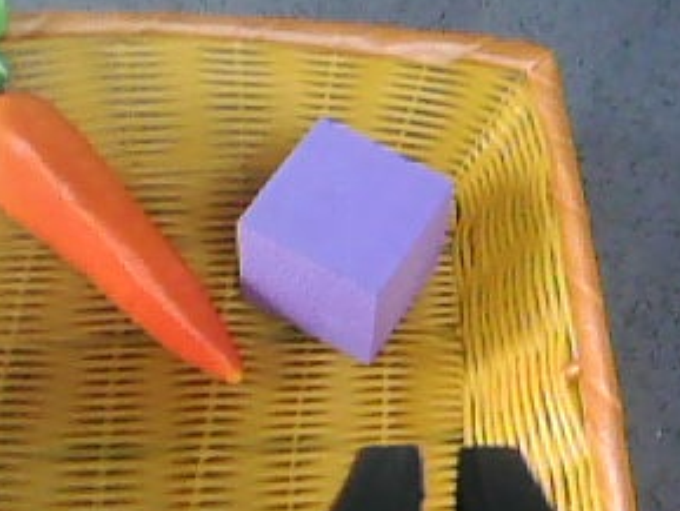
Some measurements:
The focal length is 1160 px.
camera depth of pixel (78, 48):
0.46 metres
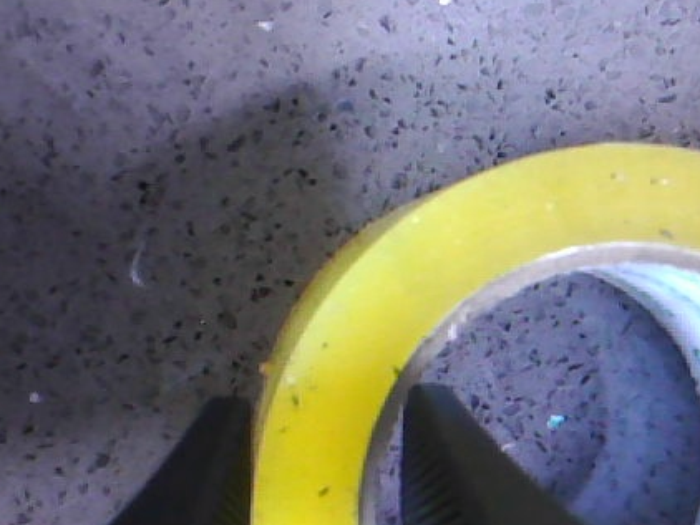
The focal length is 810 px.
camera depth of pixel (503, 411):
0.17 metres
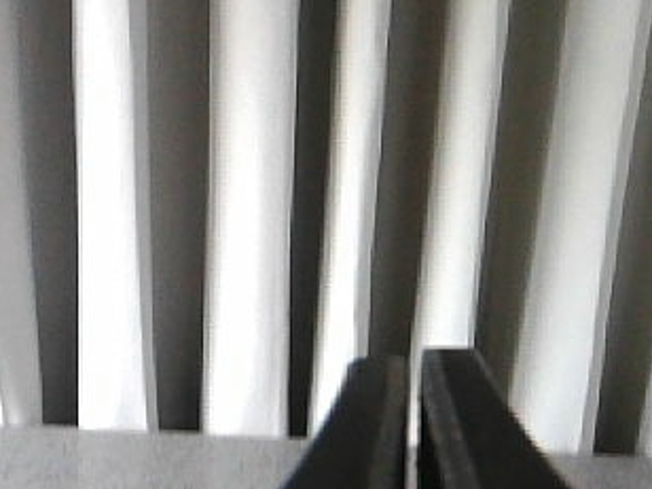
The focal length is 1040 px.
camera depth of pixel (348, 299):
0.76 metres
